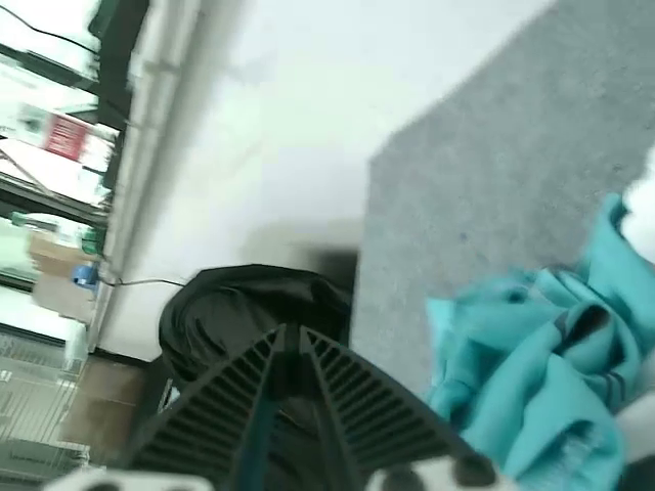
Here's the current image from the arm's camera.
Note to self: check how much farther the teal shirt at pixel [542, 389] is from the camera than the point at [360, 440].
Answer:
87mm
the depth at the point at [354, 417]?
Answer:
91mm
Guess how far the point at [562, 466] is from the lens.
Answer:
155mm
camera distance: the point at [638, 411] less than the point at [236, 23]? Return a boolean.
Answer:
true
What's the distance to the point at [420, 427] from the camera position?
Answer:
87mm
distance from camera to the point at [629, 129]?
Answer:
261mm
